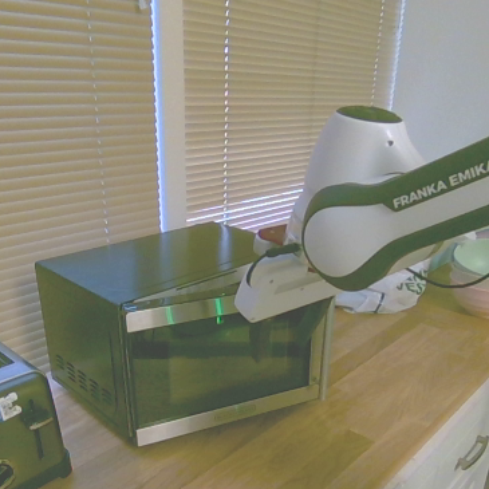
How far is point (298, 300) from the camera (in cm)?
67.6
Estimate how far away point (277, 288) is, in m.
0.64
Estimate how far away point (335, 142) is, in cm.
54.3
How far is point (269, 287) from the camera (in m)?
0.62
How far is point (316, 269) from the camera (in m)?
0.50
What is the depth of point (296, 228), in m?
0.61
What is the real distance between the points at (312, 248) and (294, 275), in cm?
14.0
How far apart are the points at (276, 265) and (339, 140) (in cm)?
15.4
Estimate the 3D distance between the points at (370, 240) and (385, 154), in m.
0.13
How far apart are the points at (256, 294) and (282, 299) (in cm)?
4.7
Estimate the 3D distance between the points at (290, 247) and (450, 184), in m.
0.24
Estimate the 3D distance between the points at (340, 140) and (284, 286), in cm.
18.1
